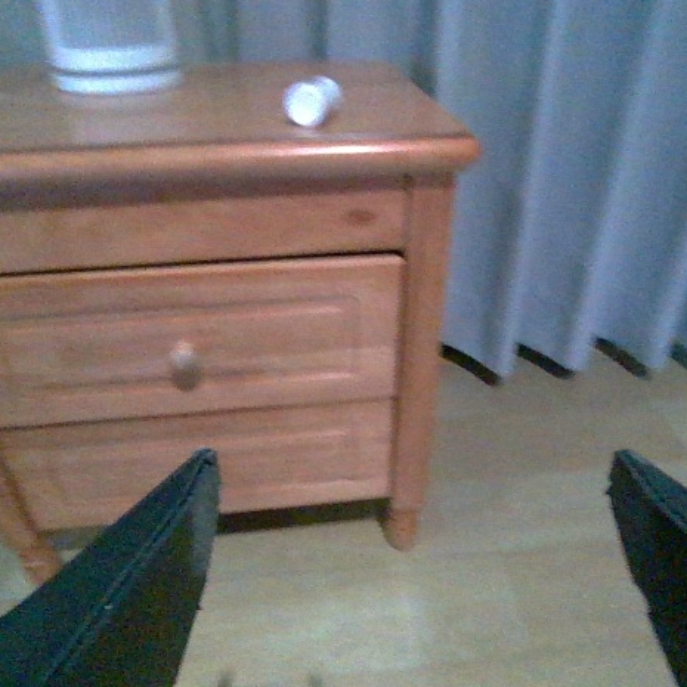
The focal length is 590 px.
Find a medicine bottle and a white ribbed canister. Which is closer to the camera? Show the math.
Medicine bottle: at (309, 101), depth ≈ 44.2 cm
White ribbed canister: at (108, 37), depth ≈ 56.6 cm
Comparison: 44.2 < 56.6
Closer: medicine bottle
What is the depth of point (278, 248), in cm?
47.3
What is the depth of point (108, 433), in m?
0.55
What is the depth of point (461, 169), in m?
0.45
